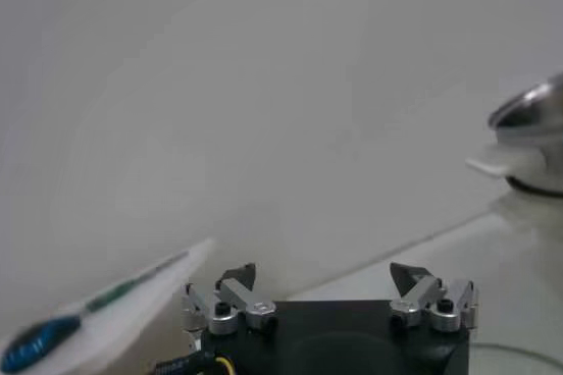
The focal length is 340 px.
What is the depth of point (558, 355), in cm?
31.9
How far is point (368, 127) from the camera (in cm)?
63.1
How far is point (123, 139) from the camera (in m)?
0.635
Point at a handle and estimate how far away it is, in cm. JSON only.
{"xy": [503, 160], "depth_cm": 32.4}
